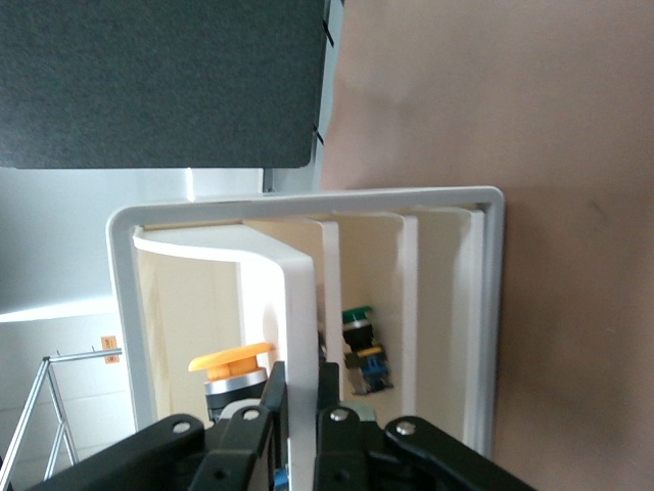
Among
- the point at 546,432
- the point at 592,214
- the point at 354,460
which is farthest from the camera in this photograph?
the point at 546,432

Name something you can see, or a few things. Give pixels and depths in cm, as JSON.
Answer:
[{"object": "green cap", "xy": [357, 320], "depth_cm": 37.4}]

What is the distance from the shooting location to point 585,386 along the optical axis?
27.2cm

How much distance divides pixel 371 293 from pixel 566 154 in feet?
0.63

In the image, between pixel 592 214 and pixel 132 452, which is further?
pixel 592 214

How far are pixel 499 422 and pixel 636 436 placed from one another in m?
0.12

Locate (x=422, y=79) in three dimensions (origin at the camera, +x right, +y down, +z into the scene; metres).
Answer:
(0.100, -0.184, 0.425)

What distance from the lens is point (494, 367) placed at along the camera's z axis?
348 mm

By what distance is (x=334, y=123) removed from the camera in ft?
2.19

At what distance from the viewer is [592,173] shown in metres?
0.26

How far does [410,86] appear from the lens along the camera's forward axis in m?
0.45

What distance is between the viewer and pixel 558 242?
0.28m

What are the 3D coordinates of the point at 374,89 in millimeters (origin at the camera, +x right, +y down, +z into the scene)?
(59, -214, 528)

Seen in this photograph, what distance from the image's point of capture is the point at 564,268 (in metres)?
0.28

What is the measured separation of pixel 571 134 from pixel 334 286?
0.19 meters

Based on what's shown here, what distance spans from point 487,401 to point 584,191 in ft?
0.65

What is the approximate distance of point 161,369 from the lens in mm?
271

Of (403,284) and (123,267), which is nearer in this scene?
(123,267)
